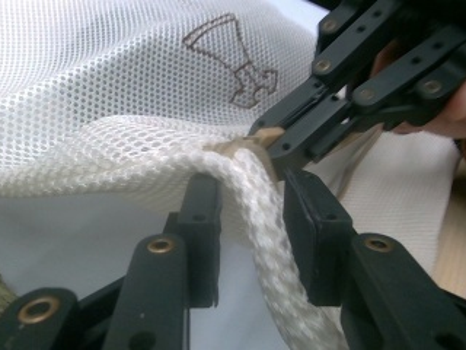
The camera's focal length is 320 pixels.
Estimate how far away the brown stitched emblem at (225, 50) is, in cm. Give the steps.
Real span ≈ 6.4 cm
Edges: (205, 24), (257, 92)
Apparent span = √((257 - 205)² + (92 - 24)²) = 86 px
Depth = focal length · real span / apparent span = 320 · 6.4 / 86 = 23.8 cm
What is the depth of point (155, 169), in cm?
9.8
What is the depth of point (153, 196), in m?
0.11
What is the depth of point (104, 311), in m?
0.07
